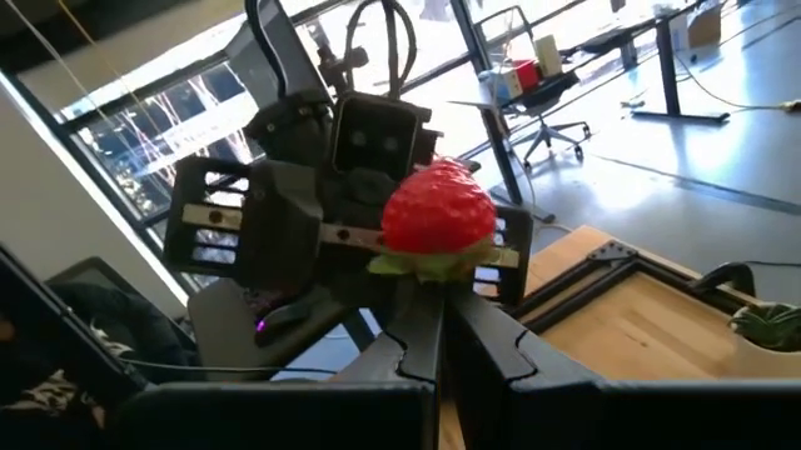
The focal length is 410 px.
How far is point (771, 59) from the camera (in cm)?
305.5
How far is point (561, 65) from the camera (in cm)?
223.8
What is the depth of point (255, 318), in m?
0.926
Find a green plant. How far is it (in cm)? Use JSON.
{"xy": [766, 324], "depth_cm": 42.8}
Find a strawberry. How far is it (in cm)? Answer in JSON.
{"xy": [438, 223], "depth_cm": 10.0}
